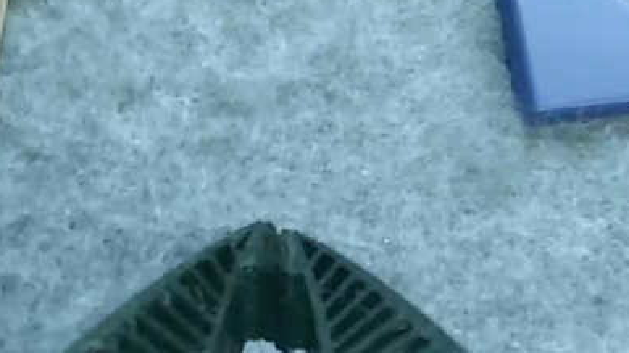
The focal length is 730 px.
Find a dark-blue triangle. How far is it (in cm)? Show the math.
Location: (586, 52)
Endpoints: (542, 121), (624, 1)
Span in pixels = √((624 − 542)² + (121 − 1)²) = 145 px
True span ≈ 3.3 cm
Distance = focal length × true span / span in pixels = 730 × 3.3 / 145 = 16.6 cm
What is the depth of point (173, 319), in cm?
10.1
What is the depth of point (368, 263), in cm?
14.7
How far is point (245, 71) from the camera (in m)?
0.156
